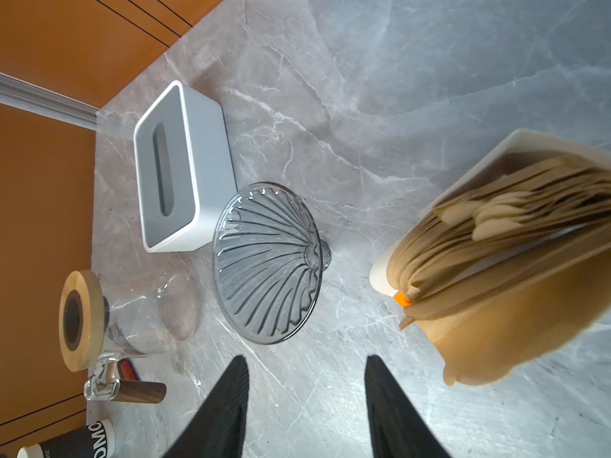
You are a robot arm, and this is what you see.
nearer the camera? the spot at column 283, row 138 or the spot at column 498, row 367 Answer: The nearer one is the spot at column 498, row 367.
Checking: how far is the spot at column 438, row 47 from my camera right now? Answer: The spot at column 438, row 47 sits about 0.205 meters away.
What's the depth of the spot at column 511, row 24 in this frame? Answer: That's 0.178 meters.
